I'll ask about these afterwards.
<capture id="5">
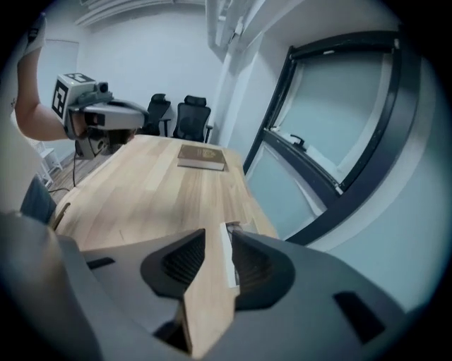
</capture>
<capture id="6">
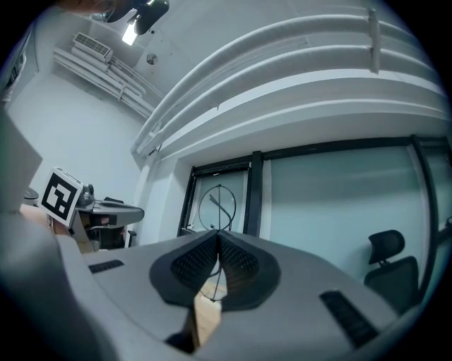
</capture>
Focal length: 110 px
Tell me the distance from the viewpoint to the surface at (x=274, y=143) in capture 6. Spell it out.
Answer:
Eighty-three centimetres.
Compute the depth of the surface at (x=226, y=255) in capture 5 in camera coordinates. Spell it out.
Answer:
Twenty-four centimetres.
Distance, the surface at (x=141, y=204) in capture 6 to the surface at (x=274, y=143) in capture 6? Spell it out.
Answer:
One hundred ninety-eight centimetres.
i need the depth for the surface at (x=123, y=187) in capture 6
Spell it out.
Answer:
One hundred forty-seven centimetres.
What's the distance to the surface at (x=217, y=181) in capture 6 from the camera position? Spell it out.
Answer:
One hundred twenty-eight centimetres.
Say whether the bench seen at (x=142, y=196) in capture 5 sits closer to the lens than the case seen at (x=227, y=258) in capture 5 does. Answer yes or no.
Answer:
No.
